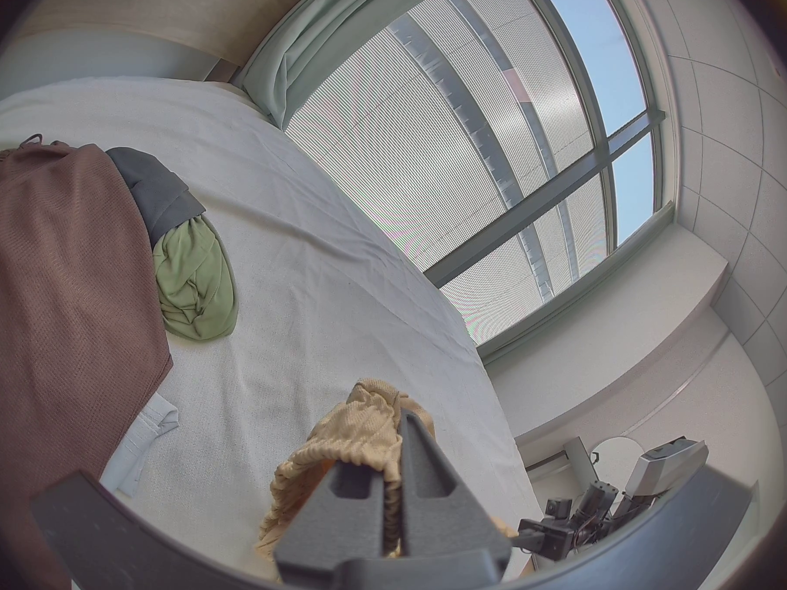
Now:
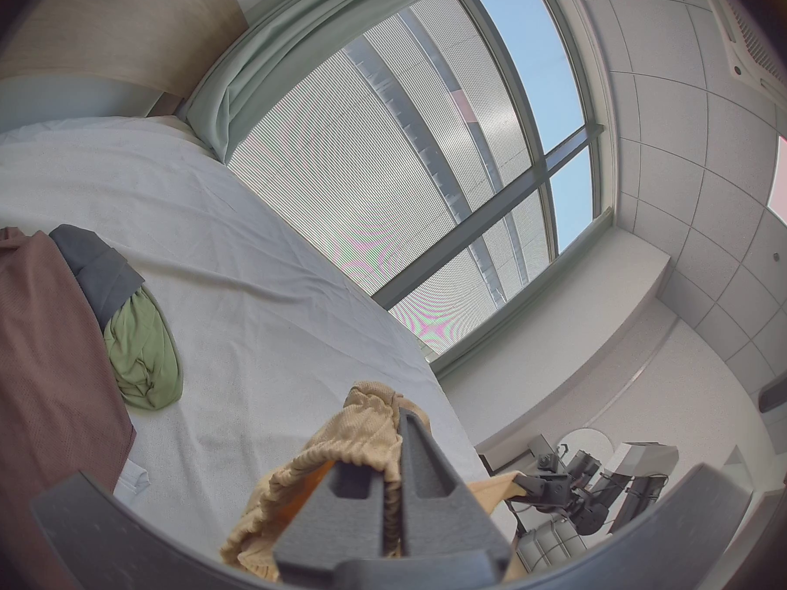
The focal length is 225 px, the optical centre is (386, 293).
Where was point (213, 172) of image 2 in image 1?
[272, 135]
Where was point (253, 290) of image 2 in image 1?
[314, 242]
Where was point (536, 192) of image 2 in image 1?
[596, 178]
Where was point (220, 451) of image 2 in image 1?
[269, 397]
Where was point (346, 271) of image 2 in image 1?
[400, 244]
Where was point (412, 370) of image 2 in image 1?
[461, 349]
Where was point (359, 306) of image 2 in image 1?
[412, 279]
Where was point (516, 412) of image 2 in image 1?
[557, 409]
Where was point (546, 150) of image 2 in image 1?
[609, 133]
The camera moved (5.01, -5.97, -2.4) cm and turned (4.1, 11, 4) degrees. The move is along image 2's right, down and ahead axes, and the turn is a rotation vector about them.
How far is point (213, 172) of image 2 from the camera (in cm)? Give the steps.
Match in image 1: (272, 135)
Lens distortion: too large to triangulate
Depth ~ 63.4 cm
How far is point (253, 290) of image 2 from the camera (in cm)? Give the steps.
Match in image 1: (314, 242)
Lens distortion: too large to triangulate
Depth ~ 47.7 cm
